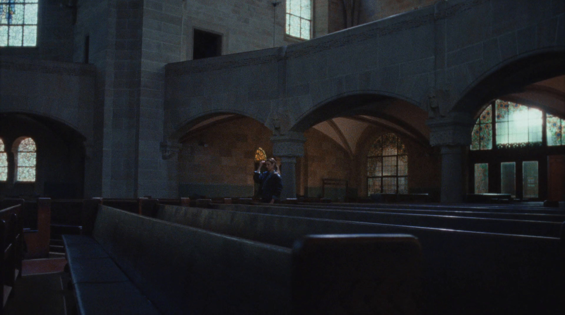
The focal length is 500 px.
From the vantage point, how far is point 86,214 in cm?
514

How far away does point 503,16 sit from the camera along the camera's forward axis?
7438mm

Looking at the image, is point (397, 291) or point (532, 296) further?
point (532, 296)

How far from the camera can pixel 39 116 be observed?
13305 mm

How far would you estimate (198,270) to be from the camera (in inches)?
65.7

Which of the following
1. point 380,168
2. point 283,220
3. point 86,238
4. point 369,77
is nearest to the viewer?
point 283,220

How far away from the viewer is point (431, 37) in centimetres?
868

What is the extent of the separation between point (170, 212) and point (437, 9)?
6.42 meters

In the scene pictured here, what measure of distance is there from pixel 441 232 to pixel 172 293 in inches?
41.3

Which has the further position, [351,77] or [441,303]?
[351,77]

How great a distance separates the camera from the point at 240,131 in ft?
52.9

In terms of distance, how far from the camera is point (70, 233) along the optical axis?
6.80 metres

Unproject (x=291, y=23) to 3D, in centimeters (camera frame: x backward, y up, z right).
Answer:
(-1661, 446, 31)

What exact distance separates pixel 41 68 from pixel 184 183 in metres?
4.81

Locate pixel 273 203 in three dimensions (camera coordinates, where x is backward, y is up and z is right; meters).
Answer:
(-6.38, -0.59, -0.11)

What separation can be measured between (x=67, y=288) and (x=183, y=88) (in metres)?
8.88

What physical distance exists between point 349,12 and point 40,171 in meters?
11.2

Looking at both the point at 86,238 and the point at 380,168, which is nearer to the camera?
the point at 86,238

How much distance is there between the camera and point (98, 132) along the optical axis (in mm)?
12742

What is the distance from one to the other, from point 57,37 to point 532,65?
13.2 meters

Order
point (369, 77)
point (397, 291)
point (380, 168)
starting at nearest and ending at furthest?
1. point (397, 291)
2. point (369, 77)
3. point (380, 168)

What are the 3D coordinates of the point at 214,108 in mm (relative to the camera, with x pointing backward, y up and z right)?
(-12242, 1198, -1671)

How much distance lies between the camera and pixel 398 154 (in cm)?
1722
